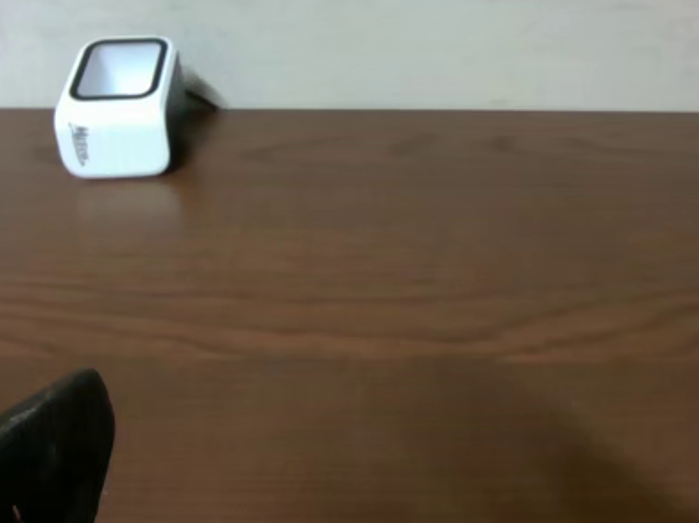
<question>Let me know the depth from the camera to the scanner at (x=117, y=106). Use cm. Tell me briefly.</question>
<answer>Maybe 46.3 centimeters.</answer>
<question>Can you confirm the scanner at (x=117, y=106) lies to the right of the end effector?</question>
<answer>No.</answer>
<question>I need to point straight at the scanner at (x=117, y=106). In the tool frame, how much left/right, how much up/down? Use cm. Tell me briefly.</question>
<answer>It's 22.4 centimeters left and 5.4 centimeters down.</answer>
